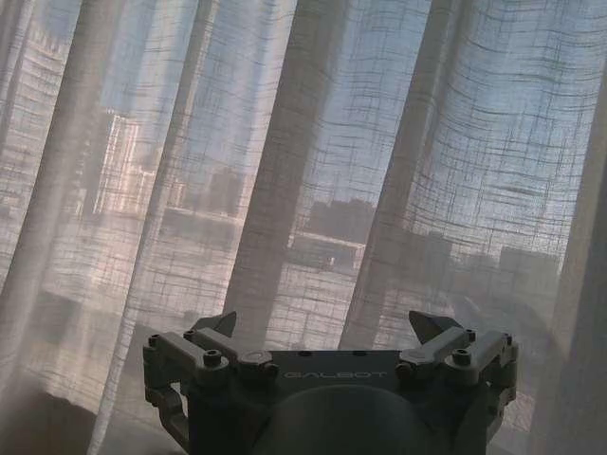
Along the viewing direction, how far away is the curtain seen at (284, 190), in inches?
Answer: 16.8 inches
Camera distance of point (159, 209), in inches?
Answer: 19.0 inches
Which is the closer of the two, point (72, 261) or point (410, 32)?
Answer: Point (410, 32)
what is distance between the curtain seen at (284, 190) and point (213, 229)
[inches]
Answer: 4.7 inches
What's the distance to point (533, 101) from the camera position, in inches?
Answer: 14.8 inches
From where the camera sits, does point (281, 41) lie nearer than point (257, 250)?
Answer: No
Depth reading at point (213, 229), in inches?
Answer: 19.1 inches
